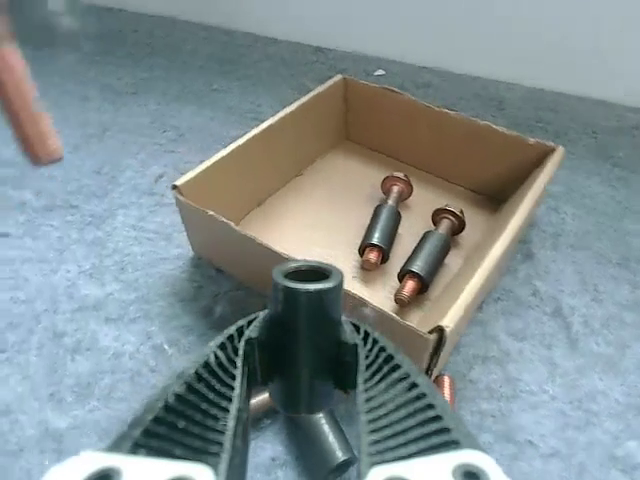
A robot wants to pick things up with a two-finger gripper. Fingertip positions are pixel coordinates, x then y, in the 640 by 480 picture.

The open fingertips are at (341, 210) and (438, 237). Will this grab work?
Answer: No

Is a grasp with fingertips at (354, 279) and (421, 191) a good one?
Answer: Yes

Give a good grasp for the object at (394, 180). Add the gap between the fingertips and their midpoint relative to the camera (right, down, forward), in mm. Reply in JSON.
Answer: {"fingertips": [[346, 275], [415, 188]], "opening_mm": 90, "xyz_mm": [32, -8, 277]}

